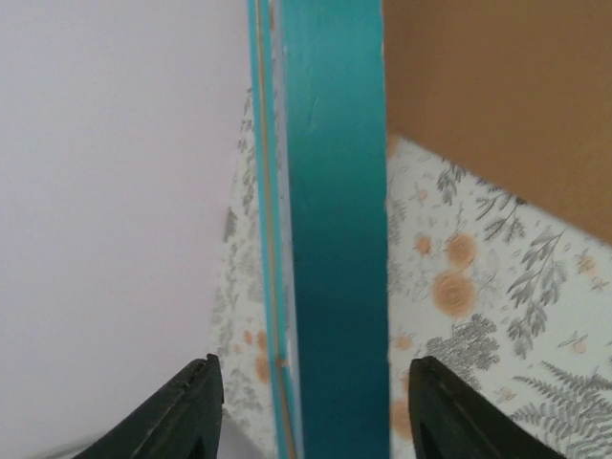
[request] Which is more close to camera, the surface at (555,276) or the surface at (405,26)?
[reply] the surface at (555,276)
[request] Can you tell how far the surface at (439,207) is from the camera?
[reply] ~0.388 meters
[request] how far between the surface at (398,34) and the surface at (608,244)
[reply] ~0.268 meters
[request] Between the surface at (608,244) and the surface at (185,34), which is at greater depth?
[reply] the surface at (185,34)
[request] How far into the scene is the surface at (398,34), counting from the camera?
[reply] ~0.411 meters
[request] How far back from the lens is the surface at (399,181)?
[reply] ~0.421 meters
